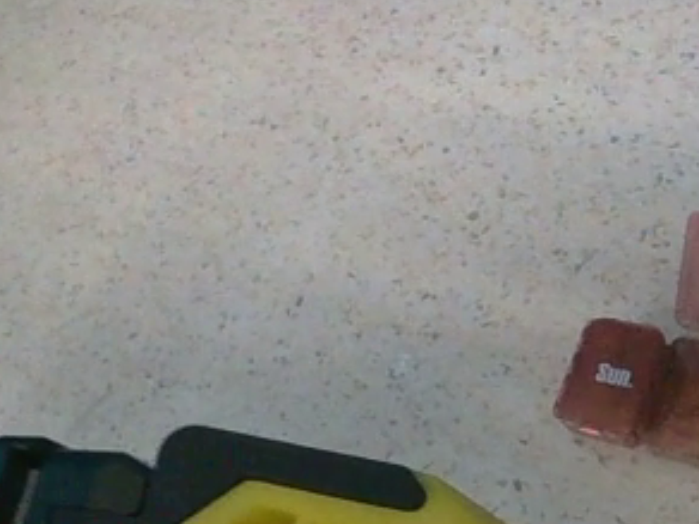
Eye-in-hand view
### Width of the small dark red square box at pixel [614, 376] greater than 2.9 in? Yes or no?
no

